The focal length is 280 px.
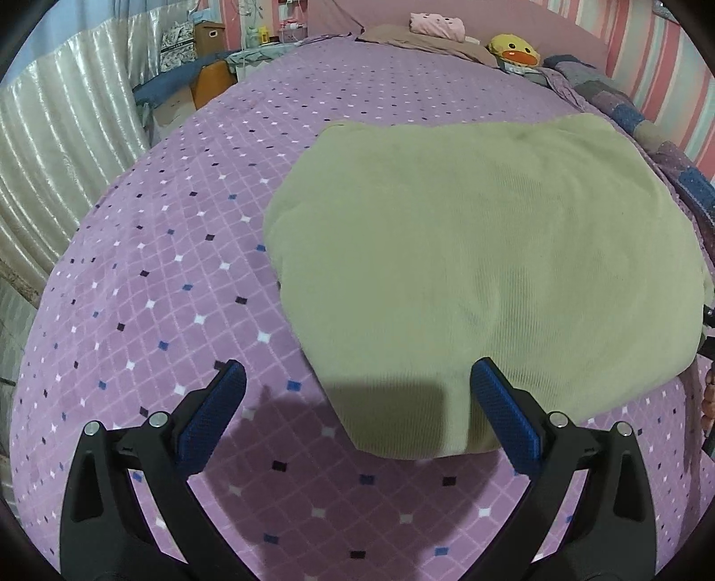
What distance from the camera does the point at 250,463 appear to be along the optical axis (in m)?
0.139

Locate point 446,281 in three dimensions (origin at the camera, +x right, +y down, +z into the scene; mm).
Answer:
(47, -2, 138)

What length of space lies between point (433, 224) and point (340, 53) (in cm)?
101.9

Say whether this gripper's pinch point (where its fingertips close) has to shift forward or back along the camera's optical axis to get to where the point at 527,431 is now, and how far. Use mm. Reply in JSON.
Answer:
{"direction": "back", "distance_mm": 66}

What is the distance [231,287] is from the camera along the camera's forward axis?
0.673ft

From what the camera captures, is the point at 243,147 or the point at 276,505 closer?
the point at 276,505

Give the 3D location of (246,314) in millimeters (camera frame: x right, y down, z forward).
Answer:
(-81, 21, 194)

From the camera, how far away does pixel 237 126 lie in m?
0.375

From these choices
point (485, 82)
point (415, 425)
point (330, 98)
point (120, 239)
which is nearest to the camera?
point (415, 425)

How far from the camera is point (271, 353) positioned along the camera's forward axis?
179 mm

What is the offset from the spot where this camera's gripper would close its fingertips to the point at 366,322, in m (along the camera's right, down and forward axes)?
(0.005, -0.017, 0.006)

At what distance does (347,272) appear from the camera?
14.7 centimetres

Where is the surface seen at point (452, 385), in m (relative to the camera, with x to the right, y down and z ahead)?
(0.046, 0.048, 0.121)

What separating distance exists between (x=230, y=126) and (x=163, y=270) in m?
0.306

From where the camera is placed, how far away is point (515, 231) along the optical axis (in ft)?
0.485

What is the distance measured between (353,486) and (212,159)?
0.396m

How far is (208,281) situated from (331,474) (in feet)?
0.573

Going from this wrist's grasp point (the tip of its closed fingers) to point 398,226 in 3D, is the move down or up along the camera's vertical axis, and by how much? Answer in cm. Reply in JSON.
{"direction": "up", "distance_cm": 6.9}

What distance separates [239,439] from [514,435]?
0.513 feet

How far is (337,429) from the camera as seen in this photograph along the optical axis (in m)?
0.155

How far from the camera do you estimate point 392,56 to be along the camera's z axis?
2.428 ft

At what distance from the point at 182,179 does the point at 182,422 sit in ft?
1.102

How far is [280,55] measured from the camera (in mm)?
1106

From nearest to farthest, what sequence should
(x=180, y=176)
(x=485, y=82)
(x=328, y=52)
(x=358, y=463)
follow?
(x=358, y=463) < (x=180, y=176) < (x=485, y=82) < (x=328, y=52)

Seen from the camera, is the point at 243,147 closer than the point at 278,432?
No

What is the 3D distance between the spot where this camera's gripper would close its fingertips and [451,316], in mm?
52

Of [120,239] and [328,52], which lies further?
[328,52]
